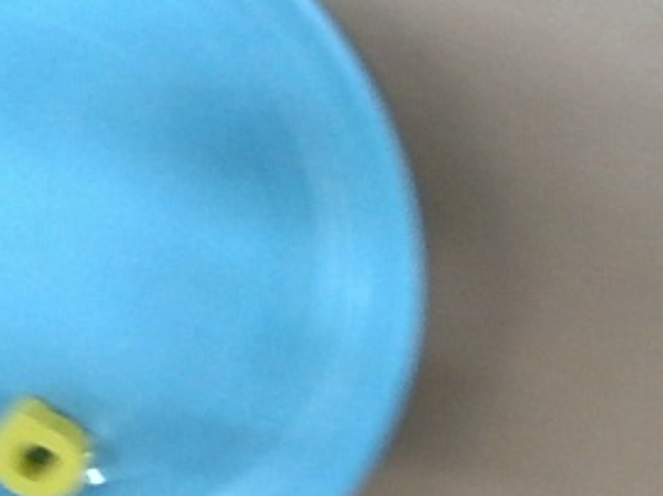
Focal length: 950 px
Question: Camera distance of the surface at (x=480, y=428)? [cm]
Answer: 24.9 cm

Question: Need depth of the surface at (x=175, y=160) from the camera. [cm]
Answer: 22.1 cm

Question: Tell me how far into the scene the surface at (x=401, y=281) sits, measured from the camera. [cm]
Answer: 20.9 cm

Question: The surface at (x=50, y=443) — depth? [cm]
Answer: 23.9 cm

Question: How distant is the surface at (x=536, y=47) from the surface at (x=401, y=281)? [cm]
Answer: 6.1 cm

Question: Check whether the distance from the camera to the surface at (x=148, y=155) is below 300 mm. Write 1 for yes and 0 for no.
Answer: 1

